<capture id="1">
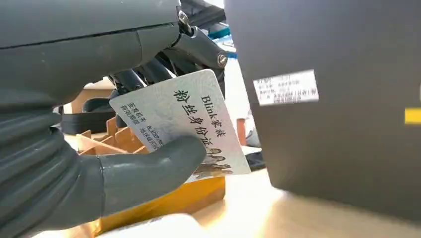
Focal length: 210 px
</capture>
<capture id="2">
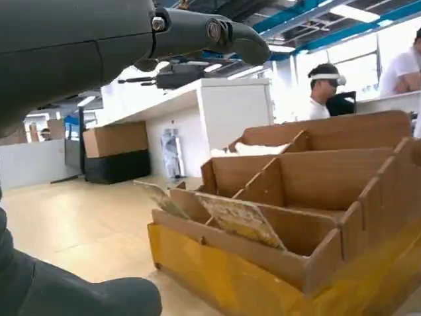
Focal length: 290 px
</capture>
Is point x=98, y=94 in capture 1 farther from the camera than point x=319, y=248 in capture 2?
yes

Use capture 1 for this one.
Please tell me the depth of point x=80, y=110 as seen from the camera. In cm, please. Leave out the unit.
104.5

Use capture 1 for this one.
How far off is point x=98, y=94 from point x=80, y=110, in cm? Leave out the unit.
11.5

